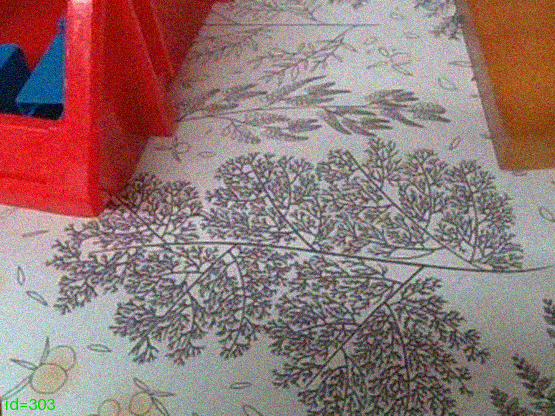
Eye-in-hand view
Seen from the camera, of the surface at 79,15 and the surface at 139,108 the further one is the surface at 139,108.
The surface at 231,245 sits 213 mm from the camera.
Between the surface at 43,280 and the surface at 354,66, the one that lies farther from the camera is the surface at 354,66.
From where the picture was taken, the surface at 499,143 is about 216 mm away.
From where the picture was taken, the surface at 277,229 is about 214 mm away.
